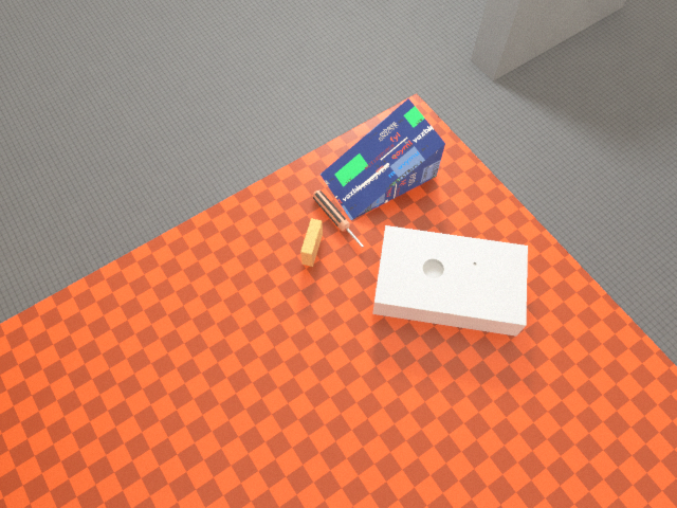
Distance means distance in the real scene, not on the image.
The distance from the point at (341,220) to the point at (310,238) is 6.1 centimeters.
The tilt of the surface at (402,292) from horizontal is 0°.
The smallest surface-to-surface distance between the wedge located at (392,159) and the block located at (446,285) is 4.9 centimeters.
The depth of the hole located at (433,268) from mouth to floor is 0.8 centimeters.
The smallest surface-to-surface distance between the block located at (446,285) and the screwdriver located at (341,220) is 2.5 centimeters.
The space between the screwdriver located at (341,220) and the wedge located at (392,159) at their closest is 1.0 centimeters.
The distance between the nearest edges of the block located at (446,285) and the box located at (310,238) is 8.5 centimeters.
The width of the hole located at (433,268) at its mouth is 2.8 centimeters.
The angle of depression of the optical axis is 64°.
